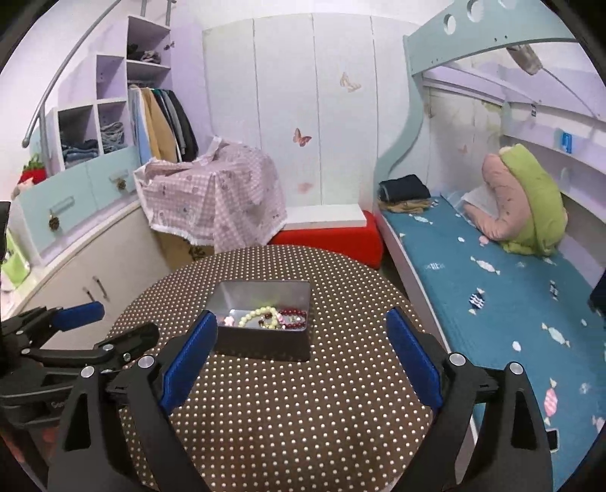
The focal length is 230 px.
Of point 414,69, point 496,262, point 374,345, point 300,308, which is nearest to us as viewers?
point 374,345

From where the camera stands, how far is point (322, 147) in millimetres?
1474

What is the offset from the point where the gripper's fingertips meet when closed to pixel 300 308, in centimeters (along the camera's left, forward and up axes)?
(0.0, 23.2, -5.2)

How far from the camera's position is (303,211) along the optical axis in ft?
5.264

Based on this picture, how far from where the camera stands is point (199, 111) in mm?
1294

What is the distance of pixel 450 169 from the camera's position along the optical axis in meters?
1.404

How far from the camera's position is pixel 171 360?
0.073 metres

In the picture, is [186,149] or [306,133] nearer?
[186,149]

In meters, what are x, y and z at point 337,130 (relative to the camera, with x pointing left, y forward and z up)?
(-0.256, 1.399, 0.813)

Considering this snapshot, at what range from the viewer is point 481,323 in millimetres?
580

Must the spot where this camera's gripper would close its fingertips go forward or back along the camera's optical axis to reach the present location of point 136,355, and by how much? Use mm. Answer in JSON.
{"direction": "back", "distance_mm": 23}

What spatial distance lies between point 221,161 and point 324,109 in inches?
29.51

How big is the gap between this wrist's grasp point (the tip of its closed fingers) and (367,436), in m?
0.189

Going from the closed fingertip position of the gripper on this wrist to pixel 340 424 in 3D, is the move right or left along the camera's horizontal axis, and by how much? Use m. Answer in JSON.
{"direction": "right", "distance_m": 0.045}

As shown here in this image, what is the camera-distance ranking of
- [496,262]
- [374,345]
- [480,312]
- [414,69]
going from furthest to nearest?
1. [414,69]
2. [496,262]
3. [480,312]
4. [374,345]

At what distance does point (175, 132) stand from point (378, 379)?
1.567m

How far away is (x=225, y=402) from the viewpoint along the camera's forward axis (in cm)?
23.9

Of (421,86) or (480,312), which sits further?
(421,86)

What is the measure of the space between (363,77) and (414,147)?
59.7cm

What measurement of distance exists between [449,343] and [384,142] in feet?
4.357

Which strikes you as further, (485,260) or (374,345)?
(485,260)

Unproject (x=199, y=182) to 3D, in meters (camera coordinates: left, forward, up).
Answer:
(0.411, 0.879, 0.287)

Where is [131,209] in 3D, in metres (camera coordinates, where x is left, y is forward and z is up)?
(0.792, 0.890, 0.199)

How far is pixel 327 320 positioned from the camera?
352mm

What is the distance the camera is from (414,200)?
1331mm

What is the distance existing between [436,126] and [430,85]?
0.307 metres

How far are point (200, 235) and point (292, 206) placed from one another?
2.883 feet
